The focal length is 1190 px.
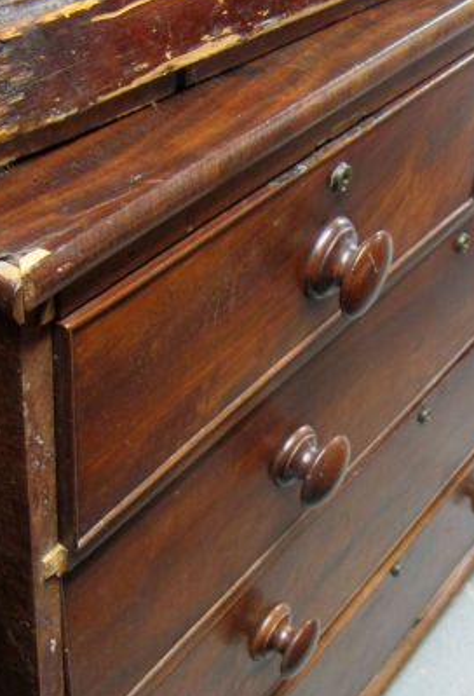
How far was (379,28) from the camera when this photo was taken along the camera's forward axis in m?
0.70

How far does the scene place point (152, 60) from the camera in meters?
0.57

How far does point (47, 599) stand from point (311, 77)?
306 millimetres

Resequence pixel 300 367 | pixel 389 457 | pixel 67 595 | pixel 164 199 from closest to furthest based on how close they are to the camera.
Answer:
pixel 164 199, pixel 67 595, pixel 300 367, pixel 389 457

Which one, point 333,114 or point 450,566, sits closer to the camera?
point 333,114

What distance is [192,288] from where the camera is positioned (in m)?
0.61

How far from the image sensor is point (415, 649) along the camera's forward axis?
141 centimetres

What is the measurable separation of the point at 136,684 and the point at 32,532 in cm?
20

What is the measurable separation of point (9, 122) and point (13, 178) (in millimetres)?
28

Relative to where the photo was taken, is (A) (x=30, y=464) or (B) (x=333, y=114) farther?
(B) (x=333, y=114)

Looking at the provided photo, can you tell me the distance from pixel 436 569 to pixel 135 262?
0.89m

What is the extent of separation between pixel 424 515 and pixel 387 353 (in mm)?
343

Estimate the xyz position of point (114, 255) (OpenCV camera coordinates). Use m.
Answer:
(-0.05, -0.04, 0.54)

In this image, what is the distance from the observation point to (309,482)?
0.79m

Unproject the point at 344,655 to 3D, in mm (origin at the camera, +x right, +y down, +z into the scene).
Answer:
(105, 301, 1152)

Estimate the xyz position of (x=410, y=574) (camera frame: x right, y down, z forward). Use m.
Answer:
(0.19, 0.24, 1.26)

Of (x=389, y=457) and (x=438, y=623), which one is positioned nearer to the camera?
(x=389, y=457)

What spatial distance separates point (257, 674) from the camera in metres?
0.93

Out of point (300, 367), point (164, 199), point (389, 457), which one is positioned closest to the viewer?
point (164, 199)

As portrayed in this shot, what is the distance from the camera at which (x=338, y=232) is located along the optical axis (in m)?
0.71

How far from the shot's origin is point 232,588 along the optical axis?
2.68 feet

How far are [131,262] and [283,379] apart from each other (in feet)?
0.68

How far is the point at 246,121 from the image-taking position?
59 centimetres
